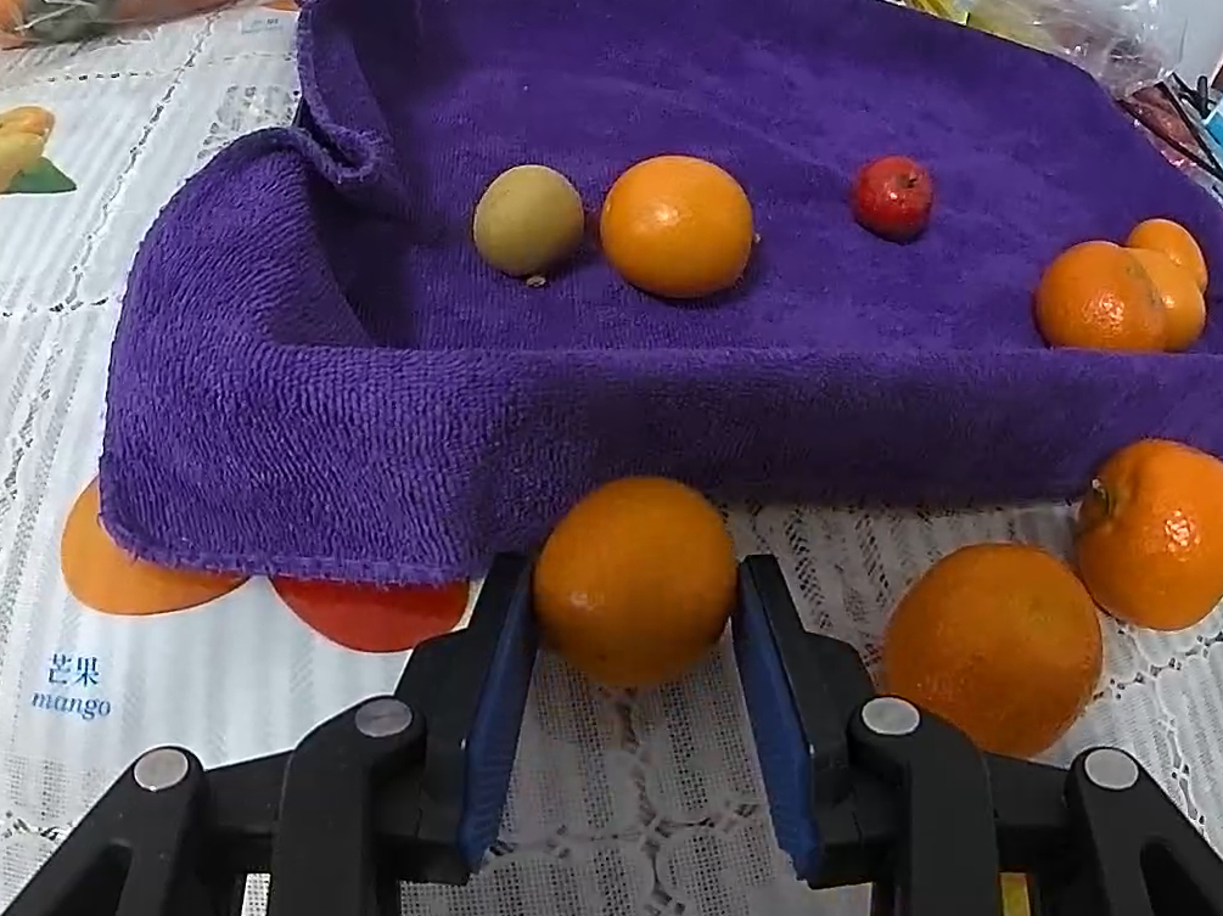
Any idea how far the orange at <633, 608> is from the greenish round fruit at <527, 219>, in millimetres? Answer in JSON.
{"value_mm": 90}
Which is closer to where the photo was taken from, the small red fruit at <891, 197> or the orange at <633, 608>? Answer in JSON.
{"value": "orange"}
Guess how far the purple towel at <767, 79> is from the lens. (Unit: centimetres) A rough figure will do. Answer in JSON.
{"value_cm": 26}
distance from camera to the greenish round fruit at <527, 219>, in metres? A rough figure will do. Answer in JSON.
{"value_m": 0.16}
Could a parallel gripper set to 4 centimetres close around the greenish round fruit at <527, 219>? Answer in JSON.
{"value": true}
